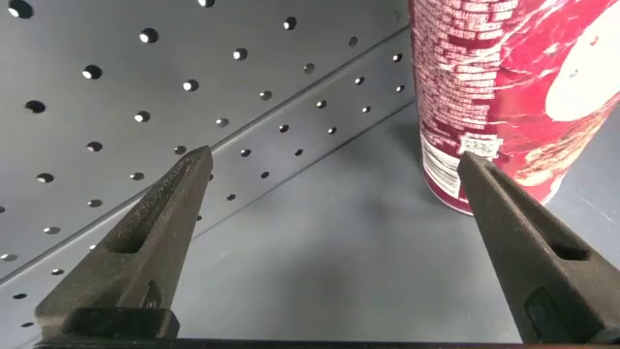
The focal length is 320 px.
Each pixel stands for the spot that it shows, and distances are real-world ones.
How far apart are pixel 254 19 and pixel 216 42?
18 mm

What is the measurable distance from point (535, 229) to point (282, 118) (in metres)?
0.122

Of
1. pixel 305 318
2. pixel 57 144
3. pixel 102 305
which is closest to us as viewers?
pixel 102 305

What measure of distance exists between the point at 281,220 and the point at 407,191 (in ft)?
0.254

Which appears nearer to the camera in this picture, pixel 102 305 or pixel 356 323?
pixel 102 305

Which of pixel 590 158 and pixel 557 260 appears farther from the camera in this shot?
pixel 590 158

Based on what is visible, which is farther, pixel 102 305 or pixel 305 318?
pixel 305 318

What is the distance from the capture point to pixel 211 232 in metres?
0.204

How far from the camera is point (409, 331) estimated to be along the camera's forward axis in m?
0.148

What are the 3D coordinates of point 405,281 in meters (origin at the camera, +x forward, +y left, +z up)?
(0.160, -0.049, -0.052)

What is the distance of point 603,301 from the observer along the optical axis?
68 mm

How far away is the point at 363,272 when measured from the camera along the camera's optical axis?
16.9cm

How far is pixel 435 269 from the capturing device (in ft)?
0.522

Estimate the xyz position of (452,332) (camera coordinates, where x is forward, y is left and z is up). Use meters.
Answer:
(0.143, -0.065, -0.070)

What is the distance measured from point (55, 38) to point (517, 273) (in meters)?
0.160

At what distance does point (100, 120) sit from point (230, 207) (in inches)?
3.59

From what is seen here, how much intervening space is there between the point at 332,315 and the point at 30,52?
0.535 feet

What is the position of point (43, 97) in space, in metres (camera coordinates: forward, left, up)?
(0.112, 0.096, 0.029)

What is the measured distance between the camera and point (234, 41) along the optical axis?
129 millimetres

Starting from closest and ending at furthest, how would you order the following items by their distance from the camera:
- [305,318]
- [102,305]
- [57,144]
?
[102,305] < [57,144] < [305,318]

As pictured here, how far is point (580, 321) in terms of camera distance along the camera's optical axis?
0.224 ft

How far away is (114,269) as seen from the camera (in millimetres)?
73

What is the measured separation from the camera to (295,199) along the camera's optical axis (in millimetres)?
199
